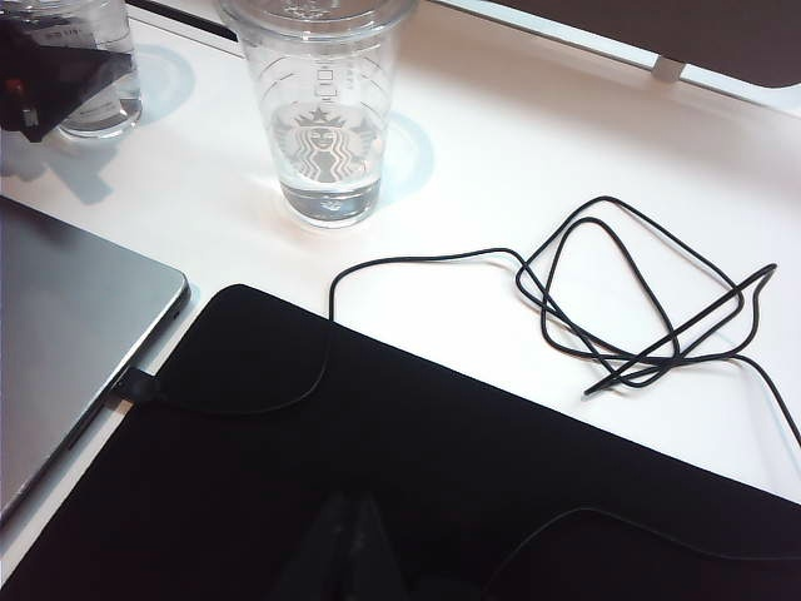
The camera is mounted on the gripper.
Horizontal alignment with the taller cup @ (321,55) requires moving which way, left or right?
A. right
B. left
B
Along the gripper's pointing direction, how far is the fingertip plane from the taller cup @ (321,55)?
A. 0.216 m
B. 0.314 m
A
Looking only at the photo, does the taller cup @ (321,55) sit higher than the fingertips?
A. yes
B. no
A
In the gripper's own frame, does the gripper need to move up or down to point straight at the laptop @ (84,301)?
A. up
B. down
B
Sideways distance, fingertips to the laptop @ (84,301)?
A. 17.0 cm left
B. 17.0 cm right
A
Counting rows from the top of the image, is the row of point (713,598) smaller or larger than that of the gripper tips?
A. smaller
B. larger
B
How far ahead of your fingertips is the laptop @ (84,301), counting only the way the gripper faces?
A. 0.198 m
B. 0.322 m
A
